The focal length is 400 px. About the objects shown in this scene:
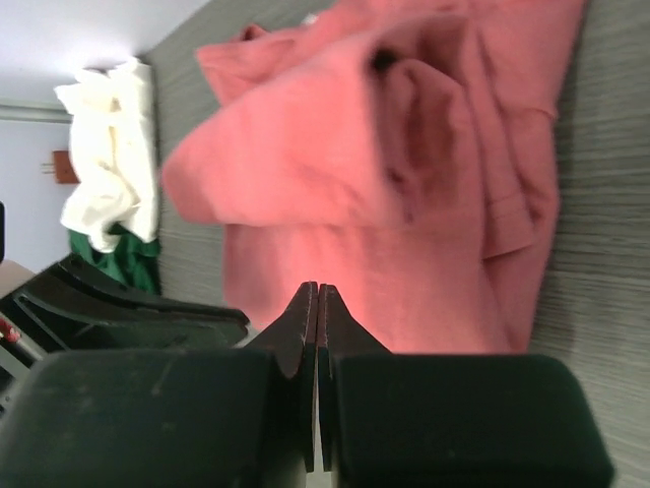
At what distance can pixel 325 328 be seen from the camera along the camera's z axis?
0.098m

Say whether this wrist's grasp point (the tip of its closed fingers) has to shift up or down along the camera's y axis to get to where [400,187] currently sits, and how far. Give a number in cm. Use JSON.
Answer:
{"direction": "up", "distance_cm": 3.8}

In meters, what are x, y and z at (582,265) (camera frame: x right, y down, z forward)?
(0.099, 0.009, 0.152)

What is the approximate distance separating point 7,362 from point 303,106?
20.3cm

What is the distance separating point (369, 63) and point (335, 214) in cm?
5.7

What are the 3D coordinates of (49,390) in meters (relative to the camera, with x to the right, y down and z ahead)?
(-0.023, 0.012, 0.033)

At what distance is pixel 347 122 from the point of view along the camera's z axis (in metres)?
0.136

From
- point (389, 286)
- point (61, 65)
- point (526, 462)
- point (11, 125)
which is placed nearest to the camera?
point (526, 462)

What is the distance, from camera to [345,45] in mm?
136

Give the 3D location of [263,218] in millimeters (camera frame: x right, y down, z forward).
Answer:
(-32, -13, 206)

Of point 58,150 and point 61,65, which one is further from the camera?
point 58,150

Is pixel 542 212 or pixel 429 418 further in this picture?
pixel 542 212

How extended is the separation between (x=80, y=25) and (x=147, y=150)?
0.133 metres

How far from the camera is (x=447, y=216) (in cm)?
15.5

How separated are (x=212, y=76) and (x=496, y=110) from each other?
0.216 m

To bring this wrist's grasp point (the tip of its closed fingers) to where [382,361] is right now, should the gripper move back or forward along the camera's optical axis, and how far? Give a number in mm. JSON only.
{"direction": "back", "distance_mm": 114}

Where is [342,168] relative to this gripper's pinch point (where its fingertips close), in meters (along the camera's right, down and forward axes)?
(0.009, -0.046, -0.004)

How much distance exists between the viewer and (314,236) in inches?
8.54

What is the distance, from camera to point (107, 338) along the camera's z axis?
0.228 m

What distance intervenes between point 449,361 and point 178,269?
0.471 m

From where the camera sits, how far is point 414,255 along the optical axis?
6.59 inches

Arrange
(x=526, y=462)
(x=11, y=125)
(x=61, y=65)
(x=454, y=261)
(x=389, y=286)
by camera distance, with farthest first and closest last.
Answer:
(x=11, y=125)
(x=61, y=65)
(x=389, y=286)
(x=454, y=261)
(x=526, y=462)

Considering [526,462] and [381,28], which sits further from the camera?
[381,28]

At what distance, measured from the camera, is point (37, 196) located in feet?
2.305

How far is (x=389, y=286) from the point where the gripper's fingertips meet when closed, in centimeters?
4.1

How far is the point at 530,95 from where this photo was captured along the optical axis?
0.457 ft

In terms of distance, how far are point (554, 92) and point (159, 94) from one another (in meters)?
0.420
